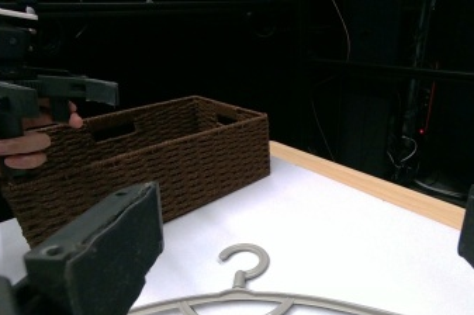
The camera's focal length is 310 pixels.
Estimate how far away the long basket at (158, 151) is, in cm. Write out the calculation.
Real size ~ 37.1 cm
Opposite edges: (4, 195), (267, 140)
Size in the image = sqrt((267 - 4)**2 + (195 - 140)**2) = 269 px
Distance = focal length * real size / size in the image = 310 * 37.1 / 269 = 42.8 cm
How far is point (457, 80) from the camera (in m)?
1.018
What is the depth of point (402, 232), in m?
0.426
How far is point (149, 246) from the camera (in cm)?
8.4
